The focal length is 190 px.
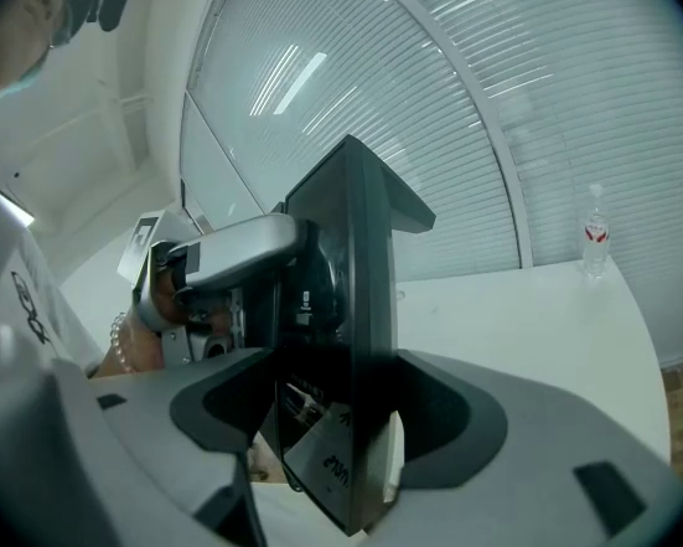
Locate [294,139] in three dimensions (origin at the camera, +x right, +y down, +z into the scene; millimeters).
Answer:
(-189, -537, 637)

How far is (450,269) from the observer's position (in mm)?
652

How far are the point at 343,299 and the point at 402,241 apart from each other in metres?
0.654

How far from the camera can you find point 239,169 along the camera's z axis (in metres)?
0.926

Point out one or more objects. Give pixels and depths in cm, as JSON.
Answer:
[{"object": "telephone", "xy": [358, 309], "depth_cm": 9.0}]

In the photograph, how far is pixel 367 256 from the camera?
3.74 inches

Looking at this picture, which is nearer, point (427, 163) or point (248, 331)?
point (248, 331)

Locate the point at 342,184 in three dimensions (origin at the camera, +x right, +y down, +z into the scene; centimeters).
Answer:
(0.1, -5.3, 10.4)

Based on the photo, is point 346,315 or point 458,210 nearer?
point 346,315

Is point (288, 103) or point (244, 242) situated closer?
point (244, 242)

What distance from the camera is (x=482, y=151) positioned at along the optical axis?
14.63 inches

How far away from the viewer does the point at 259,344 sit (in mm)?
133

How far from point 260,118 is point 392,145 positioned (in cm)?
60.7

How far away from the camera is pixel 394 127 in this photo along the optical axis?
44.8cm

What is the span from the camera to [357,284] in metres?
0.092

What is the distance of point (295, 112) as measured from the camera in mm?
552

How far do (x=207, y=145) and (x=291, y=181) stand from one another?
823mm

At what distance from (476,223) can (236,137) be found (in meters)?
1.171
